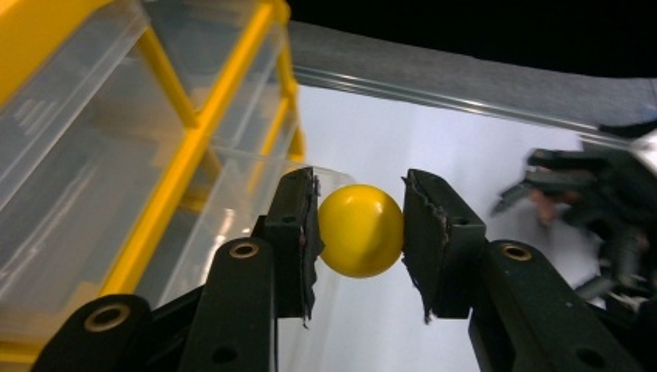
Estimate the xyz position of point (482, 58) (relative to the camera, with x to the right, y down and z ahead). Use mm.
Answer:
(591, -493, 1284)

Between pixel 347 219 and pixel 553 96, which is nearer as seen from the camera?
pixel 347 219

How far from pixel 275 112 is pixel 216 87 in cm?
11.0

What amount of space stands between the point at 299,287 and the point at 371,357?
0.949 feet

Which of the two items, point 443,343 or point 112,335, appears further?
point 443,343

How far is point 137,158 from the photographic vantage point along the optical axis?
6.15 inches

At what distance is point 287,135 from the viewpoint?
0.339m

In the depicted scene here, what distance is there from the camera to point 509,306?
2.26 inches

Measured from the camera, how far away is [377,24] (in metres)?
1.289

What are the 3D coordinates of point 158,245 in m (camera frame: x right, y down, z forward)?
(-0.096, 0.033, 0.189)

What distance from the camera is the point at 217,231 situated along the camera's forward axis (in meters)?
0.205

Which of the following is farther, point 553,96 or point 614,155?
point 553,96

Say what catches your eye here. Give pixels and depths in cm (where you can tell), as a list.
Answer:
- clear drawer fronts (68,140)
- yellow ball (361,231): 8.8 cm

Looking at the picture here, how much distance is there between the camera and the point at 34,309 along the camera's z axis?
0.393 feet

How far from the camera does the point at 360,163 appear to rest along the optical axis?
0.433 m

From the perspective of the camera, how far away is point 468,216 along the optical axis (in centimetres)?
7.4

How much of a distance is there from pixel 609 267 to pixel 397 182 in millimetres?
218

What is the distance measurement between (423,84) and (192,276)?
1.283 m
